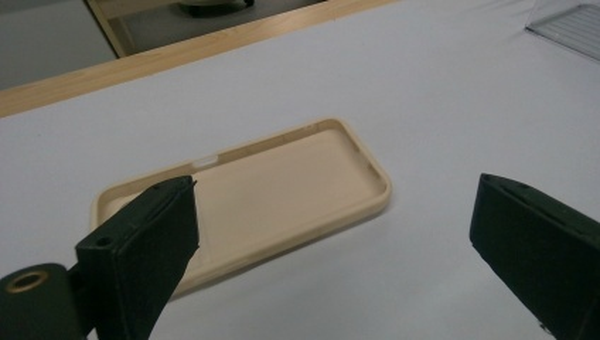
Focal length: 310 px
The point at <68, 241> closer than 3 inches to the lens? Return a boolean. False
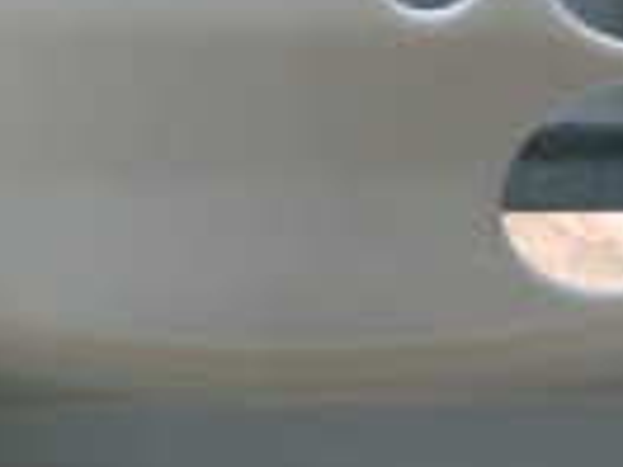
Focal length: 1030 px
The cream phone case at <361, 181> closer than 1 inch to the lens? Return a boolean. False
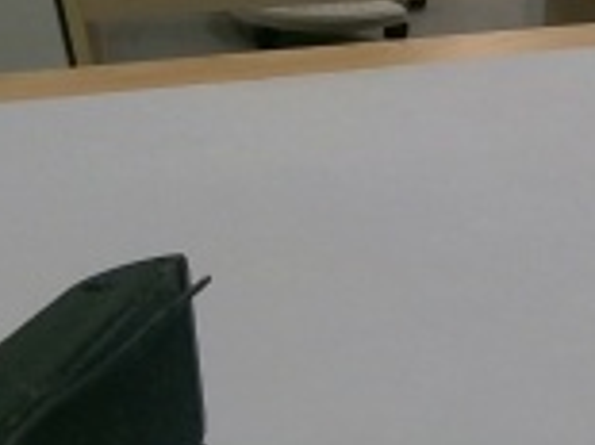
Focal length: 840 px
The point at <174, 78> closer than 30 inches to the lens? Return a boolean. True
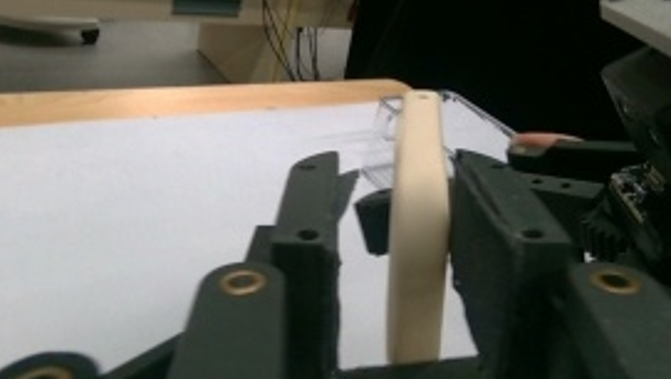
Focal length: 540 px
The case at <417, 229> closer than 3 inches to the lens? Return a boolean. False
